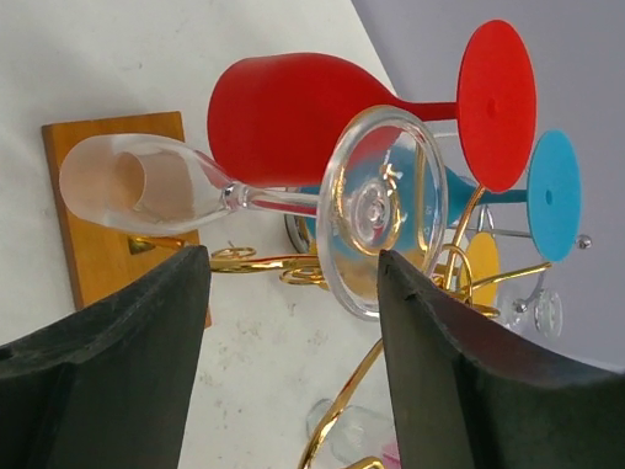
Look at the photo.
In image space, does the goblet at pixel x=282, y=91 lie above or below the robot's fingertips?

above

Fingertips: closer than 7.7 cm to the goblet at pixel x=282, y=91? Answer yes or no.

no

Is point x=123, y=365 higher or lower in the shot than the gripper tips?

lower

